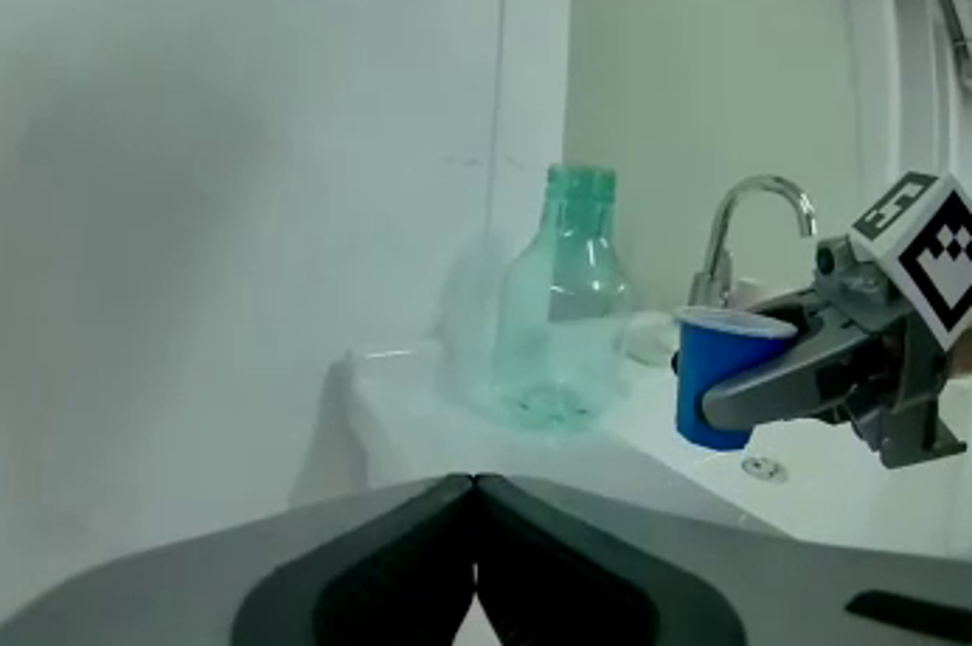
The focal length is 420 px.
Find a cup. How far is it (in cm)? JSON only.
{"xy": [723, 341], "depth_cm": 21.0}
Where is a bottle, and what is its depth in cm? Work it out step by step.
Position in the image: (566, 296)
Edges: (501, 290), (629, 305)
Apparent size = √((629 − 501)² + (305 − 290)²) = 129 px
True size ≈ 12.1 cm
Depth = focal length × true size ÷ apparent size = 420 × 12.1 ÷ 129 = 39.4 cm
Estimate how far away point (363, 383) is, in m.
0.39
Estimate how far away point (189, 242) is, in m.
0.35
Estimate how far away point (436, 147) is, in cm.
43.5
